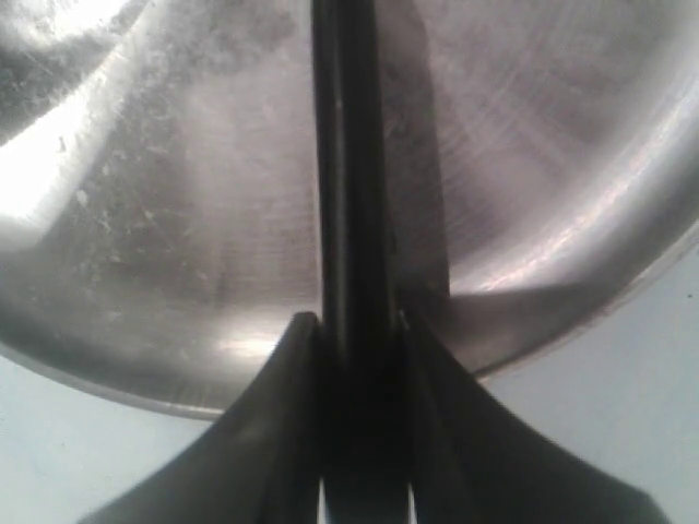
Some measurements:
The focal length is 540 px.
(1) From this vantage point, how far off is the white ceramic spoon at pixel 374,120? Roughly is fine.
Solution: not in the image
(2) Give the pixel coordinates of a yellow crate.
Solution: yellow crate not visible
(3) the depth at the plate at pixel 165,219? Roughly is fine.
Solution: about 0.14 metres
